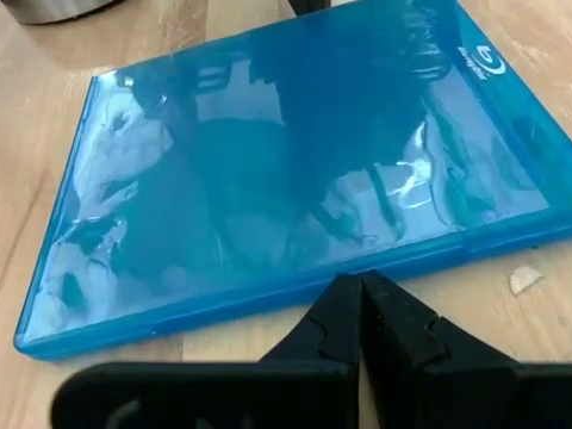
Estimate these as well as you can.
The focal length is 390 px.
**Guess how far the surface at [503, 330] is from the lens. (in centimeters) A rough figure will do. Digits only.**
10

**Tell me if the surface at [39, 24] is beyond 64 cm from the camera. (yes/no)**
no

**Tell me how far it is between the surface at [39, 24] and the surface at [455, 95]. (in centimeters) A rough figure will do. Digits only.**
29

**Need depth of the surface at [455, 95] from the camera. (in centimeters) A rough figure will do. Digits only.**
14

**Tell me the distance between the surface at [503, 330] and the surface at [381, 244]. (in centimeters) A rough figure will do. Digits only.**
4

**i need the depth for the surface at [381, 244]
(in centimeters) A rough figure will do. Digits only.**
12

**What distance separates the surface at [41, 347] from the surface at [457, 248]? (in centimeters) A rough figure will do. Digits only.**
13

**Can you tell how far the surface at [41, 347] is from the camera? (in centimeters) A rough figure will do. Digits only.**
13

